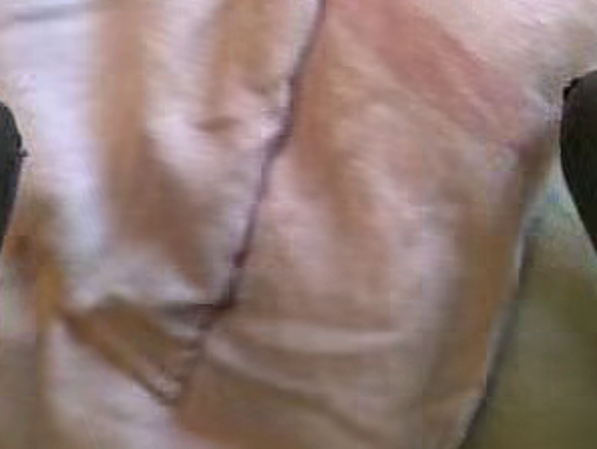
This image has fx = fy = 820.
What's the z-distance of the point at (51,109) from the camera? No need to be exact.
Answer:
11 centimetres
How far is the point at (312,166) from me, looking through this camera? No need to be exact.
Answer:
11 centimetres
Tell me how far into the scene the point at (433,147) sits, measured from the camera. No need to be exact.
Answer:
11 centimetres
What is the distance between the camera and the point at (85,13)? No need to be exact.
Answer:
12 centimetres
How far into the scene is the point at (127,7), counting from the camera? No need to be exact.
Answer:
11 centimetres
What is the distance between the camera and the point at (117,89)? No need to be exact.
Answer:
11 centimetres
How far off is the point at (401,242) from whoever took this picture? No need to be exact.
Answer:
11 centimetres
